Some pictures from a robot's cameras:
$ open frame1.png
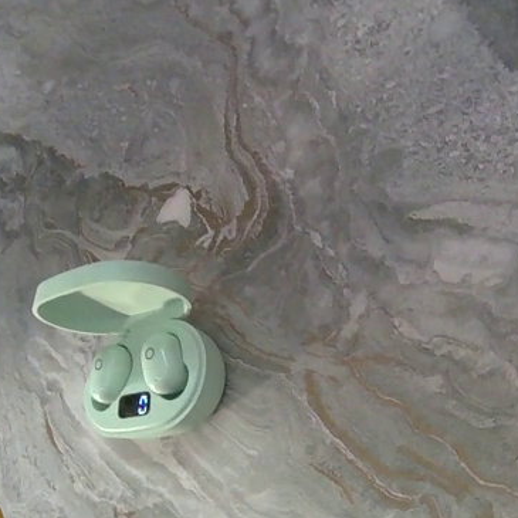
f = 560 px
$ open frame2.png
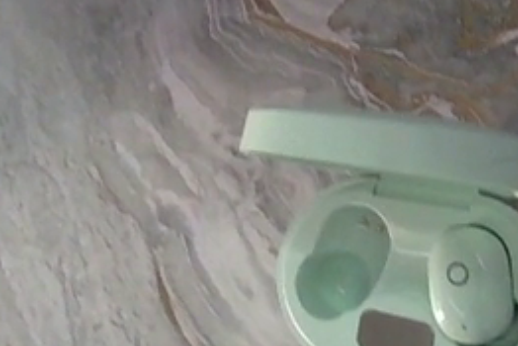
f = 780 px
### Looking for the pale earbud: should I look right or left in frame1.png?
left

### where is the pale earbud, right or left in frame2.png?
right

